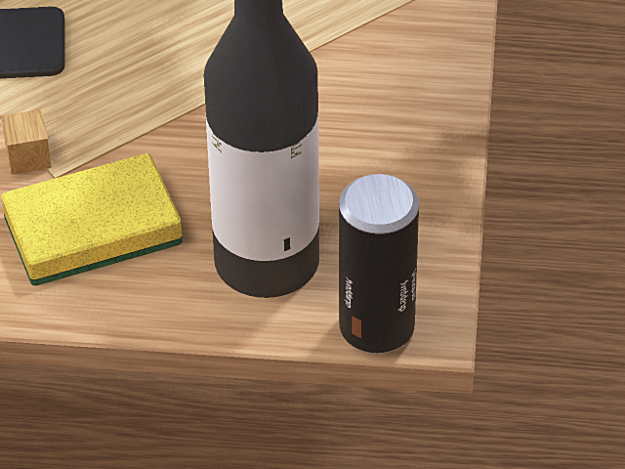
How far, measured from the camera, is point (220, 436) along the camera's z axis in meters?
2.873

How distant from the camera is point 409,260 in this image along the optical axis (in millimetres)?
1702

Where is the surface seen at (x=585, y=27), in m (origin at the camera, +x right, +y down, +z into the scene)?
(0.356, -0.270, 3.311)

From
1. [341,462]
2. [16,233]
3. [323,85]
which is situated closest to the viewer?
[16,233]

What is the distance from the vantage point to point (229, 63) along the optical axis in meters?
1.655

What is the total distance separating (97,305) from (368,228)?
0.775ft

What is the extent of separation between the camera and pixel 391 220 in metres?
1.669

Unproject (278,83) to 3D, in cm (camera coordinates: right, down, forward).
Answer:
(-2.2, -9.8, 165.5)

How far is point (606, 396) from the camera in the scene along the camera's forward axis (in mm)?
2907

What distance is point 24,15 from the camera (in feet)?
6.500

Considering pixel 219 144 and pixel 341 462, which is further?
pixel 341 462

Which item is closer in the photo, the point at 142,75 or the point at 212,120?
the point at 212,120

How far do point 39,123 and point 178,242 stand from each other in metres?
0.142

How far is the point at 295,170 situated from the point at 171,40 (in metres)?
0.298

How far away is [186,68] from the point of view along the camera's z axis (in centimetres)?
195.2

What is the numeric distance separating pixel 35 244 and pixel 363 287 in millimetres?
250

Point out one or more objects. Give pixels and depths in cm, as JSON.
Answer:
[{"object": "block", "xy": [26, 142], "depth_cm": 185.8}, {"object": "sponge", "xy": [91, 219], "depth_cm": 181.7}]

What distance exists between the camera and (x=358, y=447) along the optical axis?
286.1 centimetres
